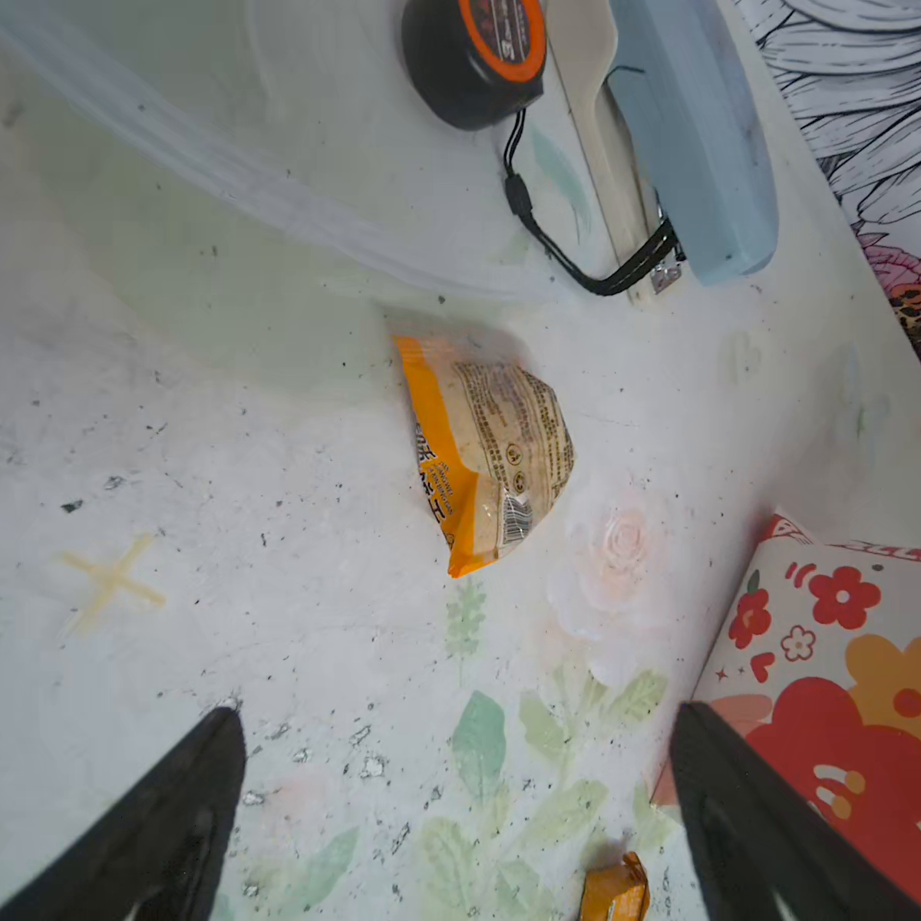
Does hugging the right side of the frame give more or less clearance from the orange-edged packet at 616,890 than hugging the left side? less
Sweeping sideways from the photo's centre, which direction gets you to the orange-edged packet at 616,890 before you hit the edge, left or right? right
